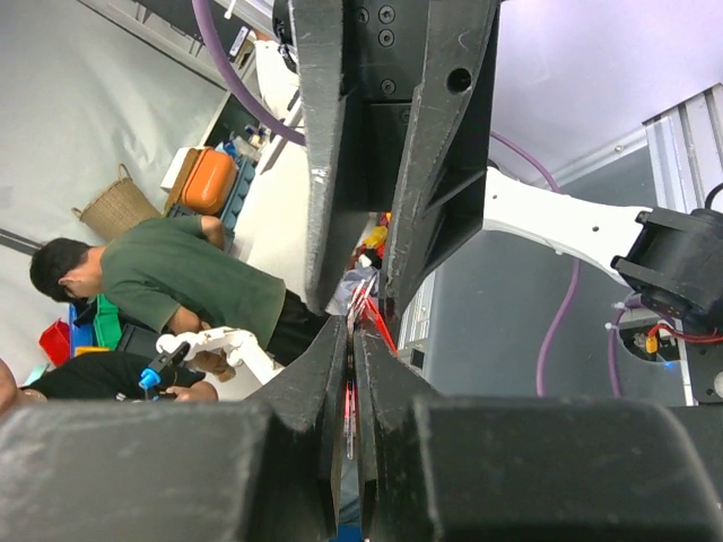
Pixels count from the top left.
The surface at (508, 66) is at a depth of twenty-three inches.
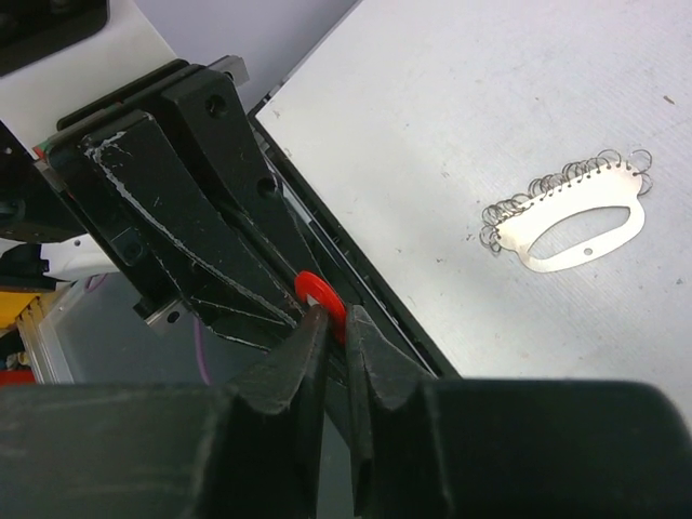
The surface at (614, 131) is at a depth of seventeen inches.
